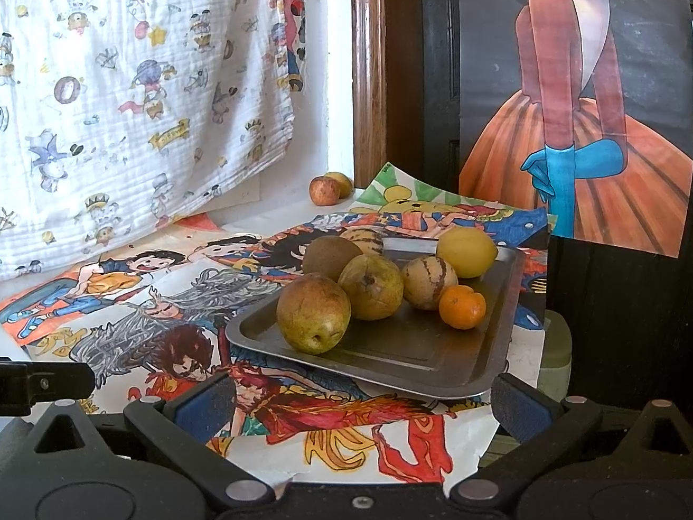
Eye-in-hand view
Would the painted poster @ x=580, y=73 have a smaller row number than the small orange @ x=462, y=307 in an image array where row 0 is the top? Answer: yes
Starting your eye at the small orange @ x=462, y=307 in the image and moving it to the painted poster, does your gaze move right or left? Answer: right
Would moving the gripper leftward in the image take it from the small orange @ x=462, y=307 toward the painted poster? Answer: no
Would the painted poster take up less of the picture if it were relocated to the small orange @ x=462, y=307's position? Answer: no
